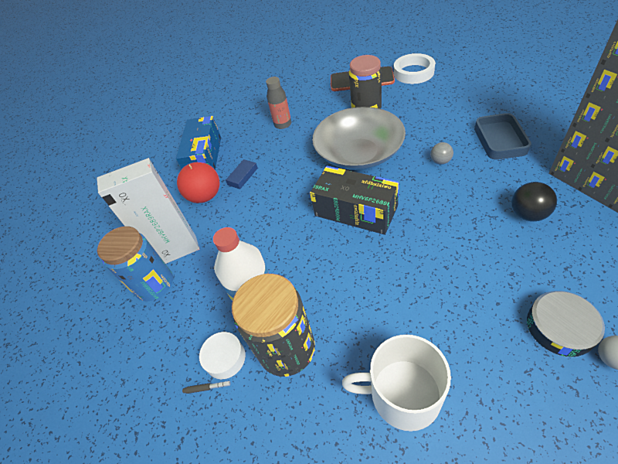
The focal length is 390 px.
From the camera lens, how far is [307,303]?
62.9 centimetres

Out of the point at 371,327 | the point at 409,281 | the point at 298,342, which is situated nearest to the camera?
the point at 298,342

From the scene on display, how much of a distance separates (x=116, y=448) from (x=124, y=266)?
251mm

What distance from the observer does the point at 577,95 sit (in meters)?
0.849

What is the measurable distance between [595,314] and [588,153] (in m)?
0.278

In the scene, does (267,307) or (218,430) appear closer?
(267,307)

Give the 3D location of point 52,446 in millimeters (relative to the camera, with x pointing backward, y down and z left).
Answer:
(-547, 300, 359)

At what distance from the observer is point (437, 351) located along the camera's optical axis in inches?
18.33

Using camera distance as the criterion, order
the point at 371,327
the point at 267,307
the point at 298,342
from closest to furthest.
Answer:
the point at 267,307, the point at 298,342, the point at 371,327

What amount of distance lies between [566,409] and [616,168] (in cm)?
38.1

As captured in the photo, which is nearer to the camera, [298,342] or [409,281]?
[298,342]

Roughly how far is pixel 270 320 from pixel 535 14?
45.99 inches

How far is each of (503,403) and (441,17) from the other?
1.088m

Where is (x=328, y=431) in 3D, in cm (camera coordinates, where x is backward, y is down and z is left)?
(-50.8, 25.9, -2.6)

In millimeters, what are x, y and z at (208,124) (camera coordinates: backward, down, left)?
(-874, -240, 224)

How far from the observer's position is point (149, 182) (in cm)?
59.1

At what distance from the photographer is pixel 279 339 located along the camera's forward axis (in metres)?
0.463

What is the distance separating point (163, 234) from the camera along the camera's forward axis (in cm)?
67.2

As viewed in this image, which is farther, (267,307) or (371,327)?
(371,327)

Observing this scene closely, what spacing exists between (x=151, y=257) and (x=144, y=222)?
0.202ft

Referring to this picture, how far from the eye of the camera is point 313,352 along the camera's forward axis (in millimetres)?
564

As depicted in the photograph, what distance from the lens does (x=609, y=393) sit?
48.8 cm

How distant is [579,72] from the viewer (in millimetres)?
899
